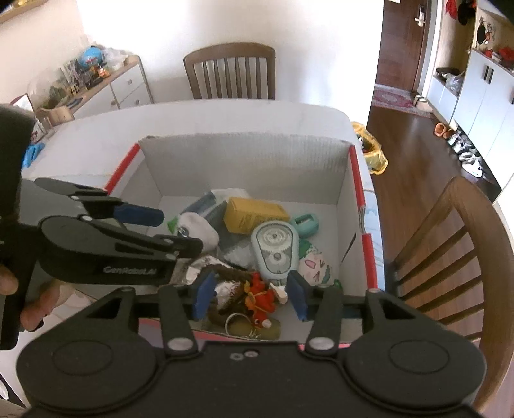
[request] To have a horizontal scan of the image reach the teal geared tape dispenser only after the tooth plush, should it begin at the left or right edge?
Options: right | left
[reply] left
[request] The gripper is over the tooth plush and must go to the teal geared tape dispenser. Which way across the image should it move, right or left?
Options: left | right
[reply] right
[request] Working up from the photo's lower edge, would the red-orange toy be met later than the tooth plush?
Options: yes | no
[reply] no
